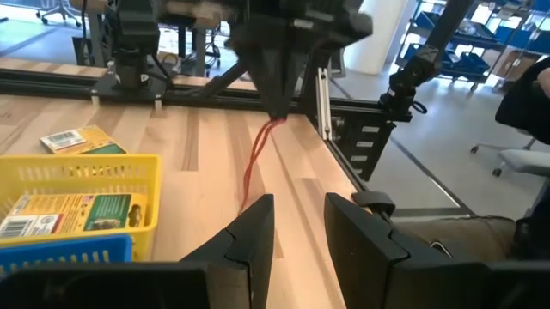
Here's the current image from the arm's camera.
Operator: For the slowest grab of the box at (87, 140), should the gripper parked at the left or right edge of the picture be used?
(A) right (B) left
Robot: A
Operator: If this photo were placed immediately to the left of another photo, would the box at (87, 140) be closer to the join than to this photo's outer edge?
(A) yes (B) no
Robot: B
